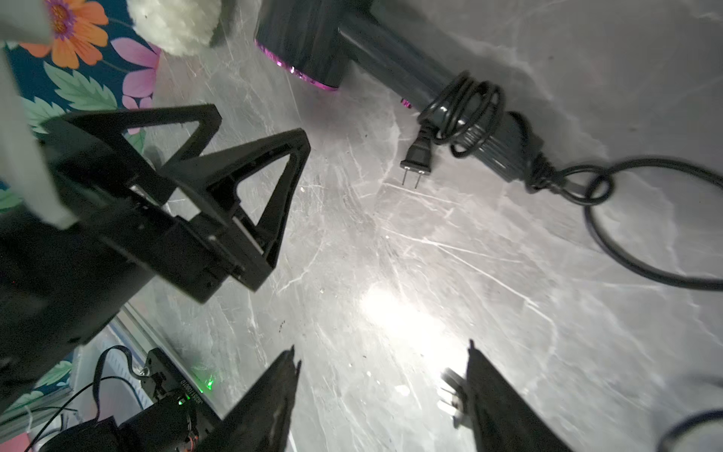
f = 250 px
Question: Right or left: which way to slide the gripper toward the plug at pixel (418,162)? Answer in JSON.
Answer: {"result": "right"}

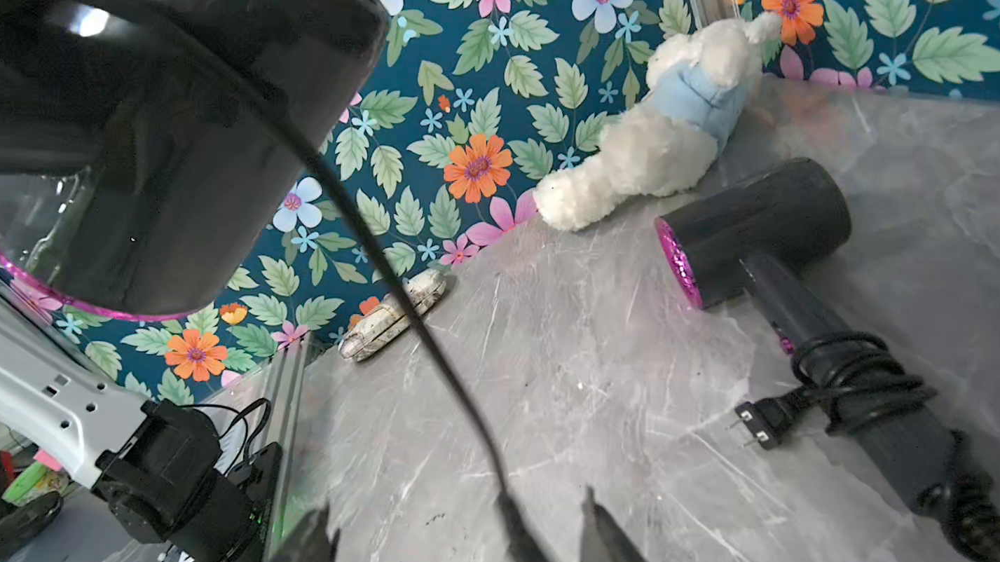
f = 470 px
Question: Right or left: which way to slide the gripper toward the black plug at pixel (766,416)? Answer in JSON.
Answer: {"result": "right"}

